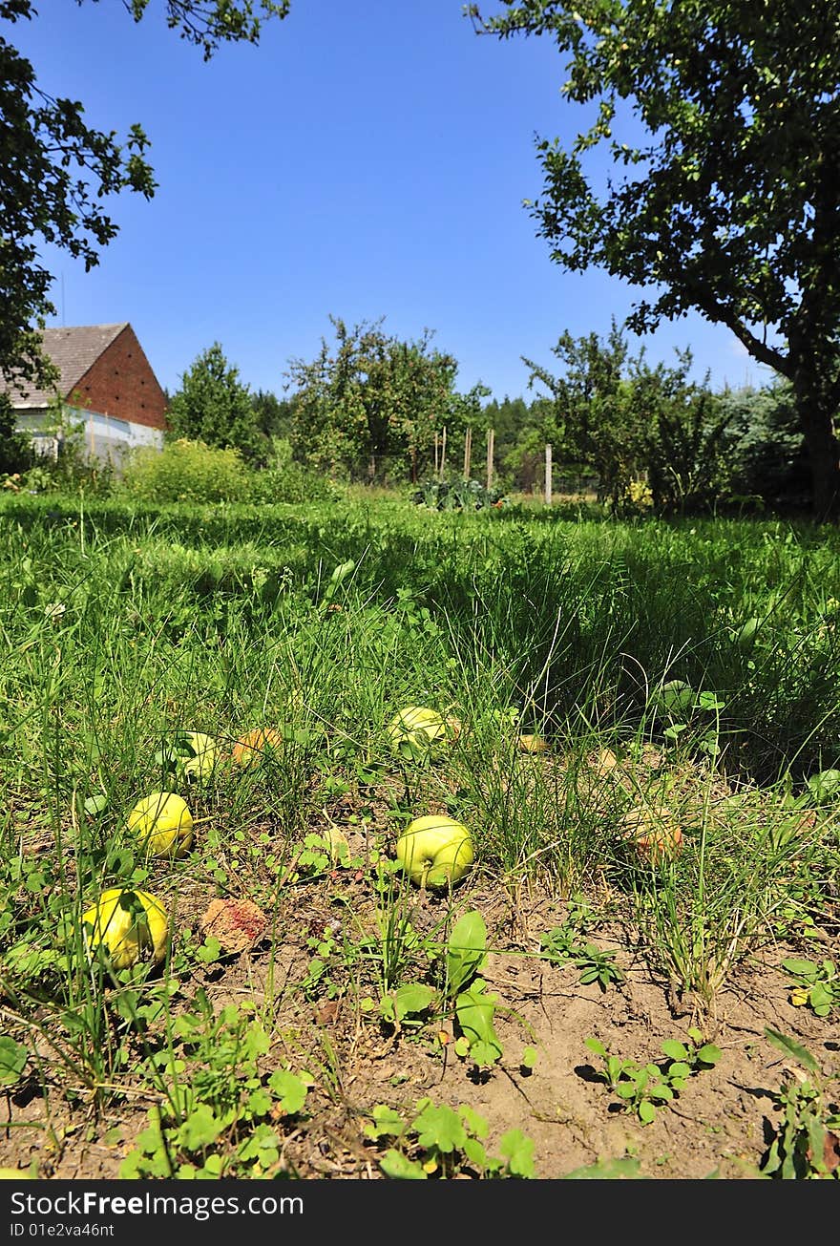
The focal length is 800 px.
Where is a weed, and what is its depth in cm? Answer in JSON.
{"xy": [445, 1144], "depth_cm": 56.9}
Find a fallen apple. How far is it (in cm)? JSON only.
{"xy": [127, 926], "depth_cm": 61.4}
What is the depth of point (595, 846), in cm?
65.8
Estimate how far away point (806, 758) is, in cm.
71.7
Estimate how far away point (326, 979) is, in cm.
62.0
